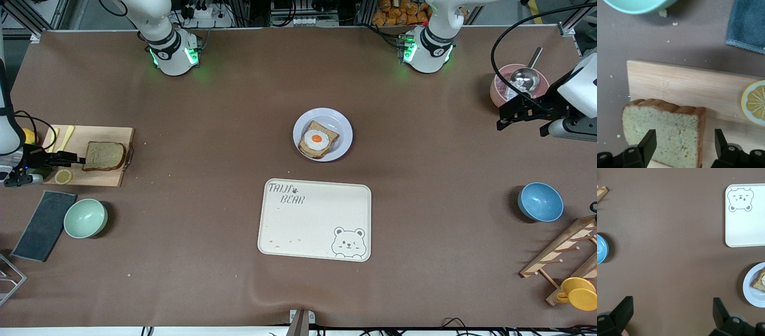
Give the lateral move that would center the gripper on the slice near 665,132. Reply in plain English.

Maybe 3 cm left.

